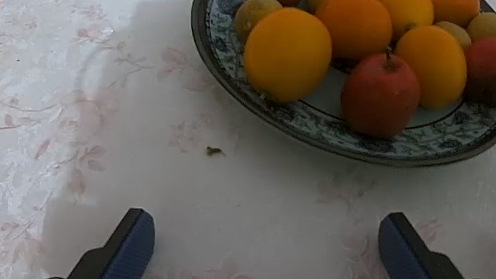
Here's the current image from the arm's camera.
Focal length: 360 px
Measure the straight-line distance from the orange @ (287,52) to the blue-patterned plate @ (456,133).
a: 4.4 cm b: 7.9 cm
b
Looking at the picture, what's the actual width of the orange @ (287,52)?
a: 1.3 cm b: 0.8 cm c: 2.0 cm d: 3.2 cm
d
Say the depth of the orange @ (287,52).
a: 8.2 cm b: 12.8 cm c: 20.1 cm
b
